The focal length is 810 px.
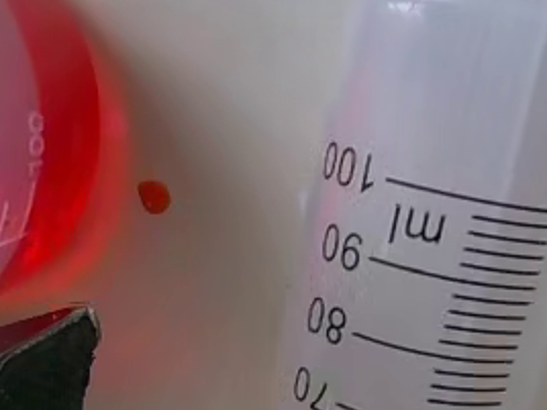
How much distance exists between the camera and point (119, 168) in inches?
5.33

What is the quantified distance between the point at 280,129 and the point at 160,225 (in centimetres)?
2.6

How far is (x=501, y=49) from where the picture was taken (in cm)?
9.4

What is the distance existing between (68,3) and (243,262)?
4.9cm

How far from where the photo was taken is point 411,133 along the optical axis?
98 millimetres

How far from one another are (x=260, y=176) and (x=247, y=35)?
0.072 ft

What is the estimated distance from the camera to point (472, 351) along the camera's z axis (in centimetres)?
10.1

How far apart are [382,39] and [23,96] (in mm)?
46

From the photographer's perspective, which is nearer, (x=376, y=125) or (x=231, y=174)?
(x=376, y=125)

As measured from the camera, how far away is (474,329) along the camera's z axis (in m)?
0.100

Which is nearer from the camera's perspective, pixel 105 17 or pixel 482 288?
pixel 482 288

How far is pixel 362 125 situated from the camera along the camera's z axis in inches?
4.04

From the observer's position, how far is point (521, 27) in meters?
0.093

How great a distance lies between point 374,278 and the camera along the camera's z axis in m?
0.102

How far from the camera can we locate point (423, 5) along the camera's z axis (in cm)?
9.6

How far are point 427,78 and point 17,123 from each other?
5.1cm

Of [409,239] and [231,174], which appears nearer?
[409,239]

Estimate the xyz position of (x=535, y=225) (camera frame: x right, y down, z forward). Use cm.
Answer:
(3.2, 0.3, 9.9)

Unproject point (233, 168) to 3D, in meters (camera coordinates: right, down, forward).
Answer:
(-0.006, -0.006, 0.132)

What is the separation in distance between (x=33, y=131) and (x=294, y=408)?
0.052 m

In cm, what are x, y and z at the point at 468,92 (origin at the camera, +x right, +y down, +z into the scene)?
(2.3, -1.3, 9.5)
